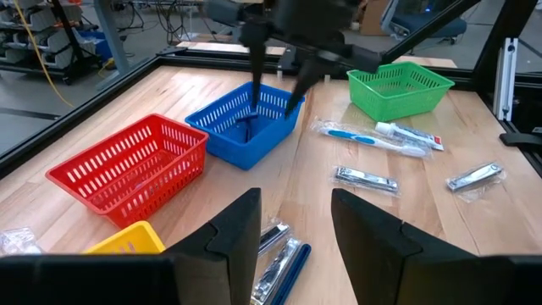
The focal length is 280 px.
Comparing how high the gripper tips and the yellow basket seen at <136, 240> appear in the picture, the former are higher.
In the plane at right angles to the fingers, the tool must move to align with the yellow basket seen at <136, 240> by 0.13 meters left and 0.10 meters down.
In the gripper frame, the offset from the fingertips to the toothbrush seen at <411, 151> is 0.19 meters right, 0.08 meters down and 0.28 meters forward.
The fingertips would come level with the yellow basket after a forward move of 0.11 meters.
